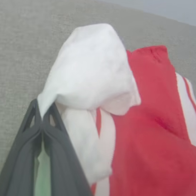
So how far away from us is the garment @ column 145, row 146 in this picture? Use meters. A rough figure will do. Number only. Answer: 0.17
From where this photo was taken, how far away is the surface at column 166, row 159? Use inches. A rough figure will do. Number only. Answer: 7
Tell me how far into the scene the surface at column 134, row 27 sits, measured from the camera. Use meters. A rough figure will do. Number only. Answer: 0.31
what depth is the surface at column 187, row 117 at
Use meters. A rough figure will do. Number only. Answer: 0.22
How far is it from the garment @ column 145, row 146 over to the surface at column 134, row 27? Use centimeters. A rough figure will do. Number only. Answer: 21
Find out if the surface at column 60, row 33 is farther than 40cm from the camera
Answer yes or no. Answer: no
